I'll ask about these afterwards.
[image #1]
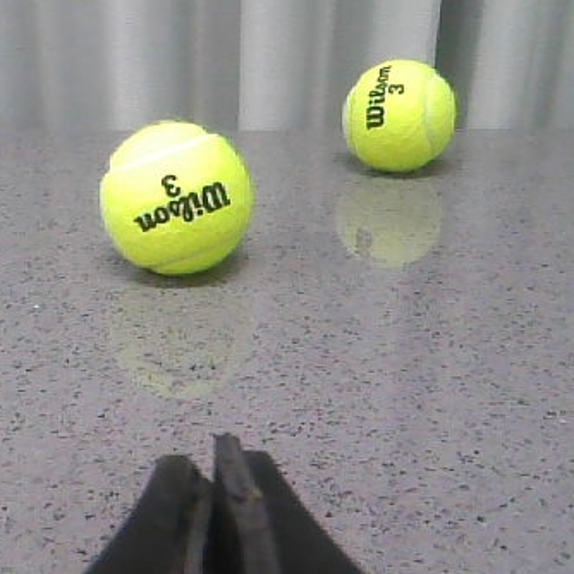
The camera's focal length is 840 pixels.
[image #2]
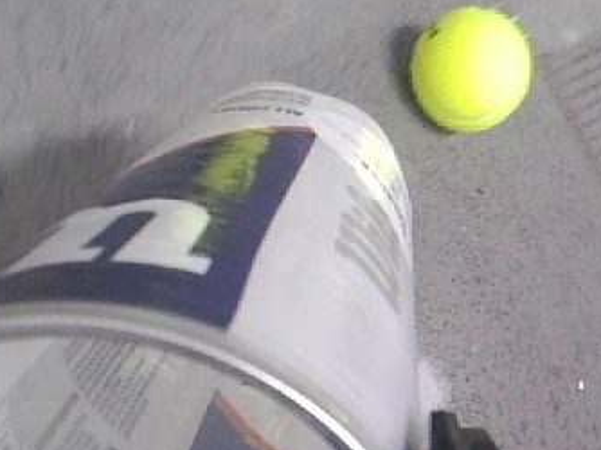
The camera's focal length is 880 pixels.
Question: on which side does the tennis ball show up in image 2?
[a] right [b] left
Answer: [a]

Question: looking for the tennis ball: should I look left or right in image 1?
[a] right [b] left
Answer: [b]

